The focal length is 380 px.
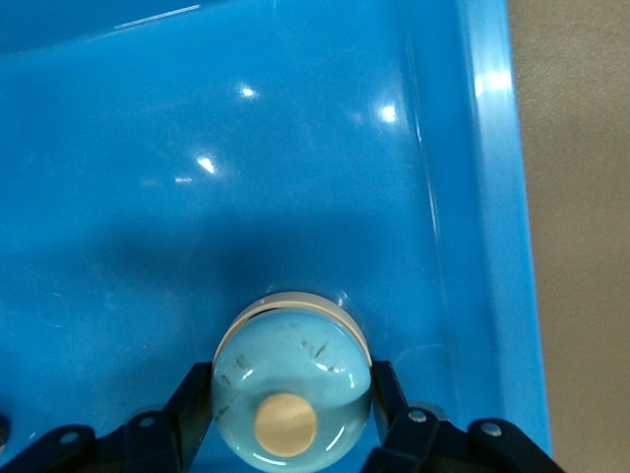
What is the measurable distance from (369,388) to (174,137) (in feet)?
0.398

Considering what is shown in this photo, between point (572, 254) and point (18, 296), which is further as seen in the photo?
point (18, 296)

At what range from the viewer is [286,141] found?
0.485ft

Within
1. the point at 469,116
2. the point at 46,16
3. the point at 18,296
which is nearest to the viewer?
the point at 469,116

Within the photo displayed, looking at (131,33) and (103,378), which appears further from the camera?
(103,378)

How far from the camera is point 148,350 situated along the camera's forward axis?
17.1 centimetres

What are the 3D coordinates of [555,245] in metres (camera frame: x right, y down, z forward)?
(0.092, 0.003, 0.146)

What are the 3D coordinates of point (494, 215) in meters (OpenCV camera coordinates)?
(0.055, -0.007, 0.118)

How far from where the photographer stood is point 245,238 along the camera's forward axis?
0.514 feet

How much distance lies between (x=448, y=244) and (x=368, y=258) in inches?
1.21

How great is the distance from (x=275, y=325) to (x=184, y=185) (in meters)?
0.070

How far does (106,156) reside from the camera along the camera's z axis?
158 millimetres

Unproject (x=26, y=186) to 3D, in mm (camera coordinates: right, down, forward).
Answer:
(-127, -22, 164)

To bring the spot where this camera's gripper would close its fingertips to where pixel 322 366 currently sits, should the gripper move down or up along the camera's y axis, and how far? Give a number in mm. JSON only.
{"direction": "up", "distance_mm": 19}

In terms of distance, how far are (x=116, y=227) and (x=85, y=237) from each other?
0.016m

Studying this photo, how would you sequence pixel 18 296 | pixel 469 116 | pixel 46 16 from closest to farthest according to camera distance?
pixel 469 116 → pixel 46 16 → pixel 18 296

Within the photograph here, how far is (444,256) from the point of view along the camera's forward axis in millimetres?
144

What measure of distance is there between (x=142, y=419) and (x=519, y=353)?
0.119 metres

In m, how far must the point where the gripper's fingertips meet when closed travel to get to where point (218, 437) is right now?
0.049

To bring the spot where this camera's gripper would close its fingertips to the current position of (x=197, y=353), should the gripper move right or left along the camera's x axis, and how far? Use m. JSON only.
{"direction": "left", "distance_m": 0.042}

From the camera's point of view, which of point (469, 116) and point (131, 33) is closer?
point (469, 116)

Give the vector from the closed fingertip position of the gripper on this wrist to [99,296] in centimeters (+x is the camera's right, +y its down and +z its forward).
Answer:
(-8.7, -3.4, 0.6)

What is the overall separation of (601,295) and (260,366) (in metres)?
0.133

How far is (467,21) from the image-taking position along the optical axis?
0.109 m

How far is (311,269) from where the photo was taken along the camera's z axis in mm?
156

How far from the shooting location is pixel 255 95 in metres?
0.146

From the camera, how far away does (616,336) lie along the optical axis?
149mm
